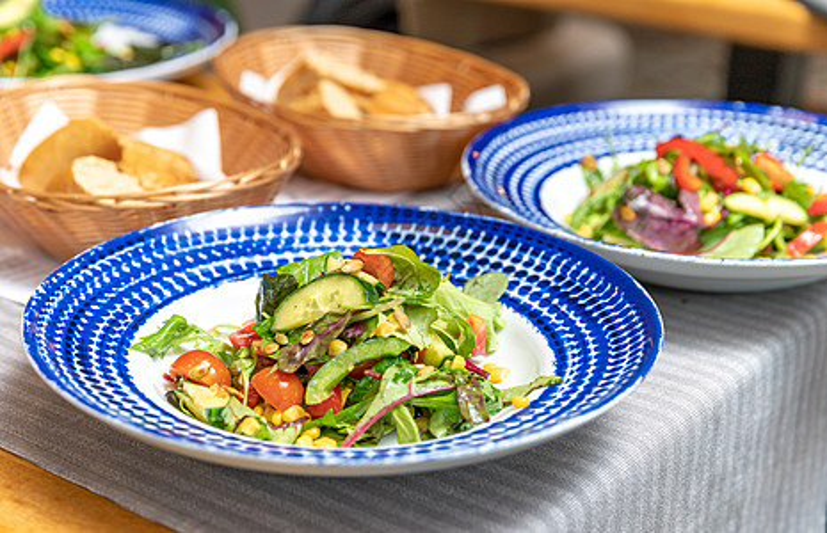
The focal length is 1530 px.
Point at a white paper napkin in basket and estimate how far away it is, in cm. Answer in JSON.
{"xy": [427, 93], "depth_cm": 111.0}
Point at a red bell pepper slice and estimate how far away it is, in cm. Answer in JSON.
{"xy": [703, 160], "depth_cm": 87.8}
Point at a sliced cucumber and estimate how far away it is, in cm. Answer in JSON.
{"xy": [322, 301], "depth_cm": 69.9}
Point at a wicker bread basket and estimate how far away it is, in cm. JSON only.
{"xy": [377, 134], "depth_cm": 92.5}
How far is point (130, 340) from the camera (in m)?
0.722
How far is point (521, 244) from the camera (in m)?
0.797
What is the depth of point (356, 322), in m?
0.696
